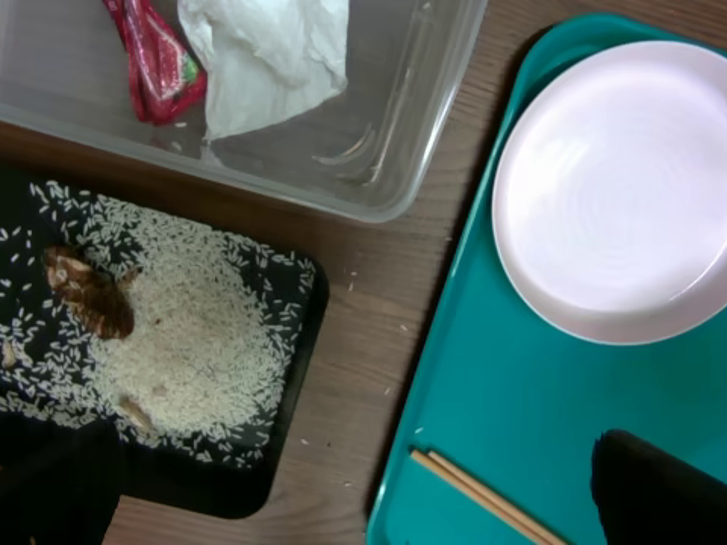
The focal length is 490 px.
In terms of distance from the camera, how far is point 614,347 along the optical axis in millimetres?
346

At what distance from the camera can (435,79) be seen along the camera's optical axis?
0.745ft

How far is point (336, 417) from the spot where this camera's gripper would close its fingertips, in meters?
0.27

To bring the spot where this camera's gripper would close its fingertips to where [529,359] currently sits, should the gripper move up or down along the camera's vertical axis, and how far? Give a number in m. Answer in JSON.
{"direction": "down", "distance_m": 0.027}

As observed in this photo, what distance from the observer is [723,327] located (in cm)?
34.6

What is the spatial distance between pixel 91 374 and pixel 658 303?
393 millimetres

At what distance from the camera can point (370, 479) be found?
1.194ft

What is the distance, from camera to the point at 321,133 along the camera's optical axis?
0.31m

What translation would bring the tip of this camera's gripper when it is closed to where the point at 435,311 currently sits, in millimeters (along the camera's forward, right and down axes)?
(233, 49, -8)

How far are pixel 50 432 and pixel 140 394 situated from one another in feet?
0.23

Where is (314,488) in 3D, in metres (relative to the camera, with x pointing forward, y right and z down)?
(0.364, -0.037, 0.161)

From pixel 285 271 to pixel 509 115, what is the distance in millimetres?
172

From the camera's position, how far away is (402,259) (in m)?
0.33

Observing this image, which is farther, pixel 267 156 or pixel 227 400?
pixel 227 400

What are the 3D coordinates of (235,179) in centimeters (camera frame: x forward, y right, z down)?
(28.4, -7.4, -5.4)

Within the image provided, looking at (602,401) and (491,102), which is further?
(602,401)

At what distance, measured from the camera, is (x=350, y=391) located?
13.72 inches

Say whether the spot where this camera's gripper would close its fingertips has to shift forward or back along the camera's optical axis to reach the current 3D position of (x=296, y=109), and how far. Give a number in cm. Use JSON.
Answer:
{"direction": "forward", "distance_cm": 19.1}

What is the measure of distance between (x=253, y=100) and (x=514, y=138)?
0.16 metres

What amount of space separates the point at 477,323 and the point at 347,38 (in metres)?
0.20

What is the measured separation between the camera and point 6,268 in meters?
0.32

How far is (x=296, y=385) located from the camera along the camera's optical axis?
13.35 inches

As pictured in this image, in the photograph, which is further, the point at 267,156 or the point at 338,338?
the point at 338,338

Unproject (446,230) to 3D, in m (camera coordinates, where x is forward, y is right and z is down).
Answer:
(0.327, 0.055, -0.027)

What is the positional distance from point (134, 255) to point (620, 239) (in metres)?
0.32
